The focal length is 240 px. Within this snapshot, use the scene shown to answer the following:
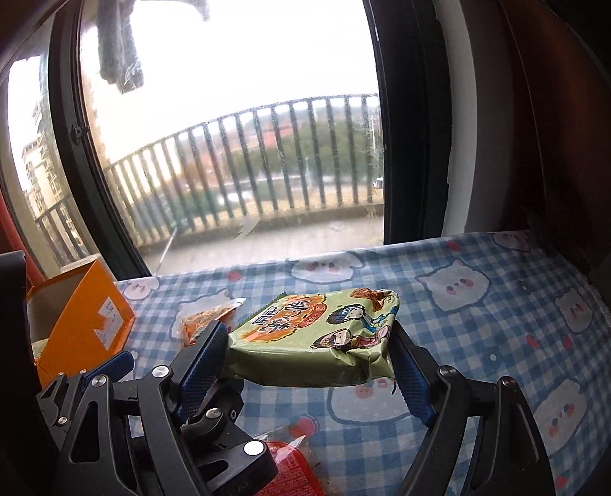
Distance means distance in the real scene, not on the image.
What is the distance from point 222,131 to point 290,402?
496 mm

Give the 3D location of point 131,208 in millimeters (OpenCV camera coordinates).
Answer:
(-480, -147, 513)

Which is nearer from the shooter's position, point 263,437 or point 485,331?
point 263,437

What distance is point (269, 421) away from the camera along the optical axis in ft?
0.569

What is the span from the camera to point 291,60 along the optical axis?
335 mm

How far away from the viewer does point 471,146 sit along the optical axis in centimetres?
29.3

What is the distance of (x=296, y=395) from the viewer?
192mm

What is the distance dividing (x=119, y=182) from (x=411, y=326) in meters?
0.714

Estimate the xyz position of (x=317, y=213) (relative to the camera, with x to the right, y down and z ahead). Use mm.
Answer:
(31, -114, 550)

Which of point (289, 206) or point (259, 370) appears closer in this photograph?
point (259, 370)

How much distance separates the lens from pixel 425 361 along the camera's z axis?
7.8cm

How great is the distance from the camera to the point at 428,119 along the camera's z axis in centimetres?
33.2

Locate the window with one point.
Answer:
[228, 114]

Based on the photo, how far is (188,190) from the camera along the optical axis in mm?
503

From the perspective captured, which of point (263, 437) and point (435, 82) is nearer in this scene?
point (263, 437)

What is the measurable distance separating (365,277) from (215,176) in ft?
1.314

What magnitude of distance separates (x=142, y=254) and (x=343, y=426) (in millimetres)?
709

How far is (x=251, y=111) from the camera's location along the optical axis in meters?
0.402
